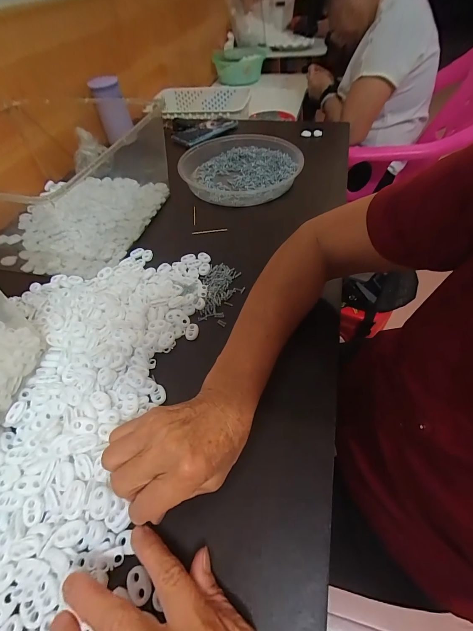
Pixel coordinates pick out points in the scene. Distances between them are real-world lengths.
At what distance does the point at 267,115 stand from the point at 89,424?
1.220m

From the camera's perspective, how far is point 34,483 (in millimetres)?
237

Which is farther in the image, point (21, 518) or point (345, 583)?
point (345, 583)

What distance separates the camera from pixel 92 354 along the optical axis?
291mm

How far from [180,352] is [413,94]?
1.099m

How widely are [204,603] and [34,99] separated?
76.8 cm

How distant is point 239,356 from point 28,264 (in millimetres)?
389

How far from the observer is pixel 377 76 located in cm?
85.1

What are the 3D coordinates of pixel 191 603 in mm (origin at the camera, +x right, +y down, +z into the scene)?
(-28, 178, 174)

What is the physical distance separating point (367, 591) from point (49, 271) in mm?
623

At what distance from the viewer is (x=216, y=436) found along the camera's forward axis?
8.56 inches

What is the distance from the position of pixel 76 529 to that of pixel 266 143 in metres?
0.678

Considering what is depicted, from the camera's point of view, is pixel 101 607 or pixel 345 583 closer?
pixel 101 607

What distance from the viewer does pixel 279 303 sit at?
273 millimetres

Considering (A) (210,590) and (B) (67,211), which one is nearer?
(A) (210,590)

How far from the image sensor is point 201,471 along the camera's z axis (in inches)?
7.59

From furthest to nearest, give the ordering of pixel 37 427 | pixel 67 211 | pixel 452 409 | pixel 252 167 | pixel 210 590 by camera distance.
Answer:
pixel 252 167 → pixel 67 211 → pixel 37 427 → pixel 452 409 → pixel 210 590

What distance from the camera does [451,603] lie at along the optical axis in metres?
0.291

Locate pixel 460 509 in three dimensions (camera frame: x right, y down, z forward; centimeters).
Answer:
(17.6, 15.3, 22.2)

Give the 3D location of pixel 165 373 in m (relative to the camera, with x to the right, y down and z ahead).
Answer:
(-0.079, 0.065, 0.314)

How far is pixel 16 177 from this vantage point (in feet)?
1.805

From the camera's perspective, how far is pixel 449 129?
103.6 cm

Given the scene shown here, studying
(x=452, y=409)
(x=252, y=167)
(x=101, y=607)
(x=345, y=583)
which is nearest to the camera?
(x=101, y=607)
